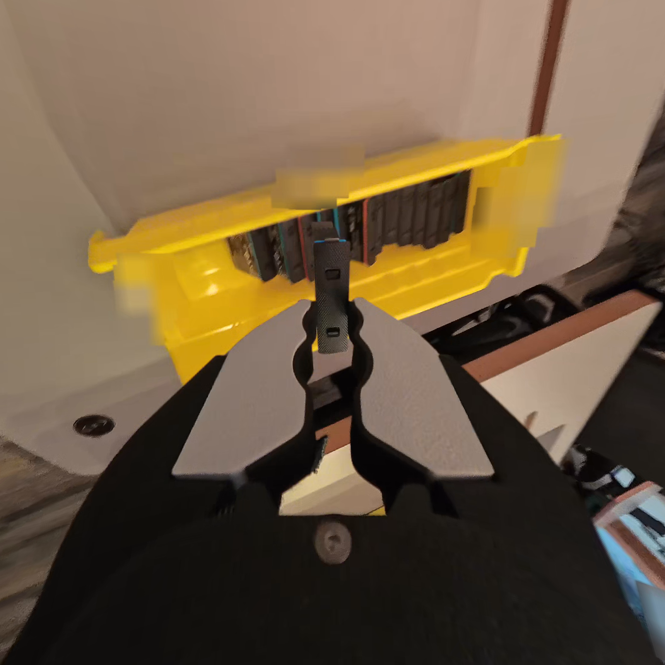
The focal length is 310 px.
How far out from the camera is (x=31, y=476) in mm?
1219

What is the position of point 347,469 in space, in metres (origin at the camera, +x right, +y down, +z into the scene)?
(0.019, 0.165, 0.385)

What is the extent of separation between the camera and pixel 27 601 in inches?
68.89

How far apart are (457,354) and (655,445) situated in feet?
2.785

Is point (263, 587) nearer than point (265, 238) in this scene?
Yes

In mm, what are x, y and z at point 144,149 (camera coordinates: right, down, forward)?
(-128, -126, 209)

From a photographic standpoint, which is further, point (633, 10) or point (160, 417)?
point (633, 10)

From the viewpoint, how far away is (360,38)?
210 mm

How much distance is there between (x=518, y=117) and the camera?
28.5 cm

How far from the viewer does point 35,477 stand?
4.036 ft

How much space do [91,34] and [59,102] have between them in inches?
1.67

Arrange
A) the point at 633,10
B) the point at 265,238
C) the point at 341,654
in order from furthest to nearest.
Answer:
the point at 633,10 → the point at 265,238 → the point at 341,654

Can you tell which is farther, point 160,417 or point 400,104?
point 400,104

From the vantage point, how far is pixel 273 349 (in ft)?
0.320

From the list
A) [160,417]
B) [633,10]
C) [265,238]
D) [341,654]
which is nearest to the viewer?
[341,654]

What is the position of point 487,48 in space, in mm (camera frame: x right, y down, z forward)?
(124, -227, 241)

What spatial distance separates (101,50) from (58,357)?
0.779ft

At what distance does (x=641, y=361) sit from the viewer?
758 mm

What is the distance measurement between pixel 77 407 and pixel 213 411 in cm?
33.3

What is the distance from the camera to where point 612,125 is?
32.6 centimetres

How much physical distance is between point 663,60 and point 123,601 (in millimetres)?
534

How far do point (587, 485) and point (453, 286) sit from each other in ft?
11.328

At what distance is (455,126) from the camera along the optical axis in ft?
0.887
